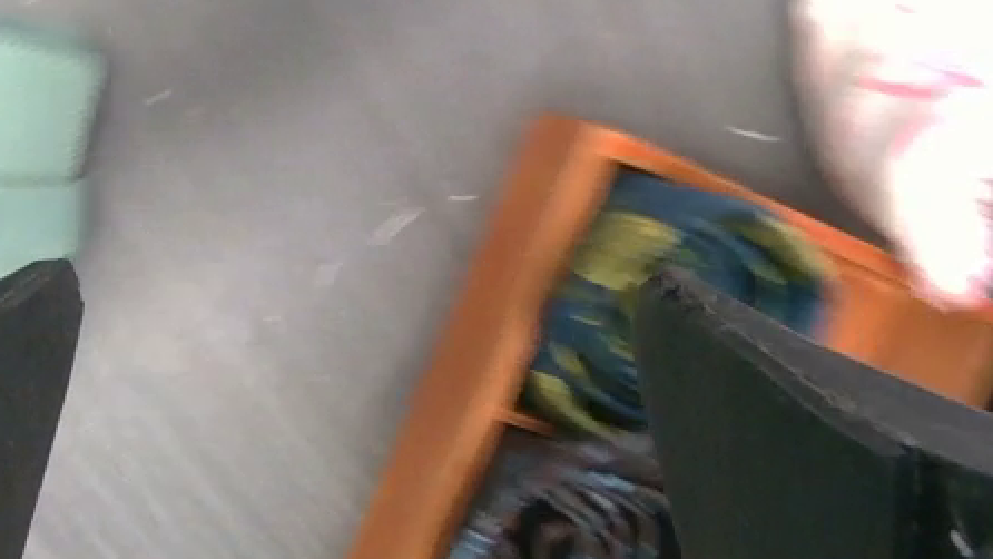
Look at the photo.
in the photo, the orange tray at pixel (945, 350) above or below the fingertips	below
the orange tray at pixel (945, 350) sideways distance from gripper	right 21 cm
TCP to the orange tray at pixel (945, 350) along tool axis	8 cm
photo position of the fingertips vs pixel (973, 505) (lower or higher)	higher
